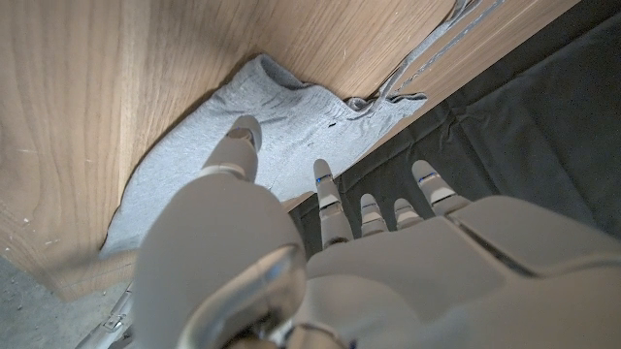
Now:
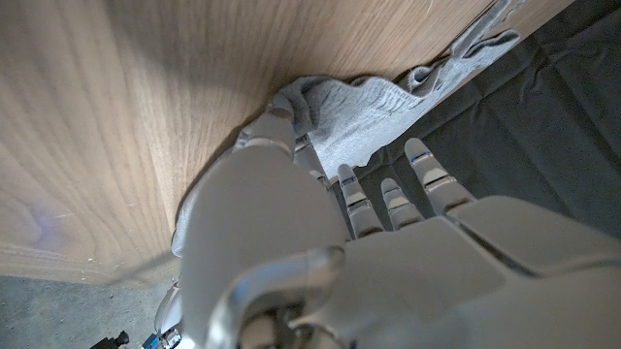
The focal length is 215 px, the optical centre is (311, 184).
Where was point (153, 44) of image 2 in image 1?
[143, 26]
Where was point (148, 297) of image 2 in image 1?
[69, 312]
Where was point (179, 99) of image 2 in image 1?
[153, 69]
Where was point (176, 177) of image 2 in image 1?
[136, 143]
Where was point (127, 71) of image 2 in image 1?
[121, 38]
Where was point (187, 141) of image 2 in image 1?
[153, 108]
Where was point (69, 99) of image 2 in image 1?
[75, 46]
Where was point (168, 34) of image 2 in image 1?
[154, 22]
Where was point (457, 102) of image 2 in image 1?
[397, 143]
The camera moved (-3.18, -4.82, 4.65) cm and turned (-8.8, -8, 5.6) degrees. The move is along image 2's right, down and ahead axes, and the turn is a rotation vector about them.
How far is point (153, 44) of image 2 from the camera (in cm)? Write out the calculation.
In image 1: (143, 26)
Lens distortion: small, but non-square pixels can throw off triangulation
Depth by eye ≈ 7.8 cm
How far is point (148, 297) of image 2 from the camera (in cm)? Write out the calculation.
In image 1: (69, 312)
Lens distortion: small, but non-square pixels can throw off triangulation
Depth by eye ≈ 70.4 cm
